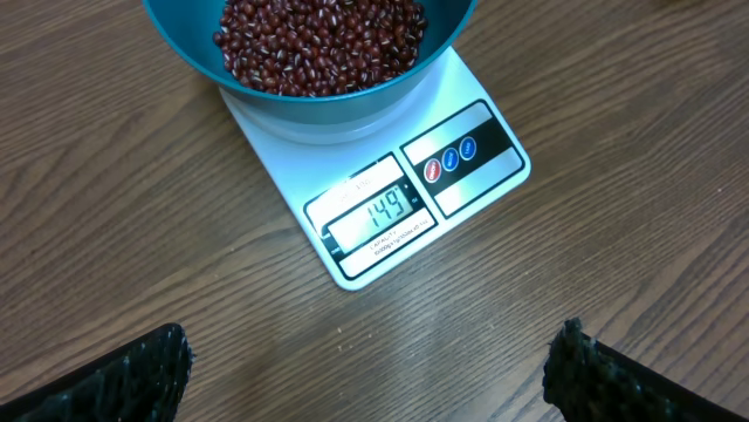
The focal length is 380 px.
Need the display's length.
Answer:
5.1 centimeters.
Planning a pinch grasp on the display: how wide is it?
Answer:
2.1 centimeters.
distance from camera to the white scale?
Answer:
24.4 centimeters.
